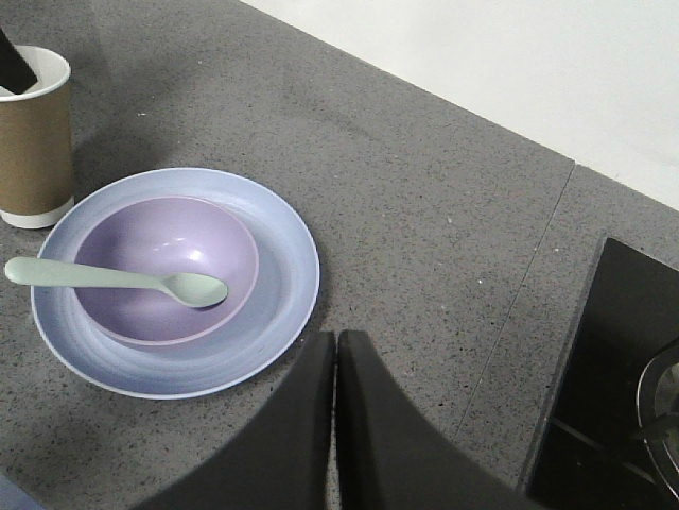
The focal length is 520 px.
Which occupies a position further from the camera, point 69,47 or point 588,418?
point 69,47

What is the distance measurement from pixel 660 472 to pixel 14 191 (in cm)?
53.0

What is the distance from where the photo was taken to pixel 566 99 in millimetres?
590

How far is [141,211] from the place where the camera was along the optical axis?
1.374 feet

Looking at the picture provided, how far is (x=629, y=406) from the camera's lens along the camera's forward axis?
1.402ft

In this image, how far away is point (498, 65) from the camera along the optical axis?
23.81 inches

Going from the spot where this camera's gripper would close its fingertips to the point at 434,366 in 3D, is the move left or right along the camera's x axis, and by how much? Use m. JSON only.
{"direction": "right", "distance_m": 0.076}

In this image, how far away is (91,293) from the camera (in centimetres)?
37.4

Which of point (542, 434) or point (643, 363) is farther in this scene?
point (643, 363)

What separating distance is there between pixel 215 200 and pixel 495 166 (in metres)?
0.317

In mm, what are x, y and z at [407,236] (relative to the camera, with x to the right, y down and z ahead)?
(66, 0, 512)

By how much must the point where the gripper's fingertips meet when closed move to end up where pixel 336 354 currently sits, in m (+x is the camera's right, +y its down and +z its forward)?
(-0.001, -0.007, -0.017)

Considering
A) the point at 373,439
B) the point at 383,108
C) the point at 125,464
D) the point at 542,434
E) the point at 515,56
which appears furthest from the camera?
the point at 383,108

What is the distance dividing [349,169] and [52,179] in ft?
0.910

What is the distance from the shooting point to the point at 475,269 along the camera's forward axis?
50.0 centimetres

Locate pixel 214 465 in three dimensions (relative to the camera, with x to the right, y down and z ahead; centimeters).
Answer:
(-1.6, 2.9, 6.7)

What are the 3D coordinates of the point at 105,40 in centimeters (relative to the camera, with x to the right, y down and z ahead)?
(-28.1, -23.4, 63.2)

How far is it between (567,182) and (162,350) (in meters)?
0.471

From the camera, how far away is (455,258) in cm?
50.4

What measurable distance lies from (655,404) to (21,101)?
51.8 centimetres

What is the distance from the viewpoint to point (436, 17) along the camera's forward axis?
0.609 meters

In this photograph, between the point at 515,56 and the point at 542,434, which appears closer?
the point at 542,434

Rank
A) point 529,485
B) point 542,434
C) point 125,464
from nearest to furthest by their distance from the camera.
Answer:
1. point 125,464
2. point 529,485
3. point 542,434

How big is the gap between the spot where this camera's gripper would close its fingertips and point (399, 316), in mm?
338

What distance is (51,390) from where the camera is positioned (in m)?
0.370

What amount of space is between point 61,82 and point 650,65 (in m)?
0.531

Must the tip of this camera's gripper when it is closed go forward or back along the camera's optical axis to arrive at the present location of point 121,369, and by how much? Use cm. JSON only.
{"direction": "forward", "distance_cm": 25.1}
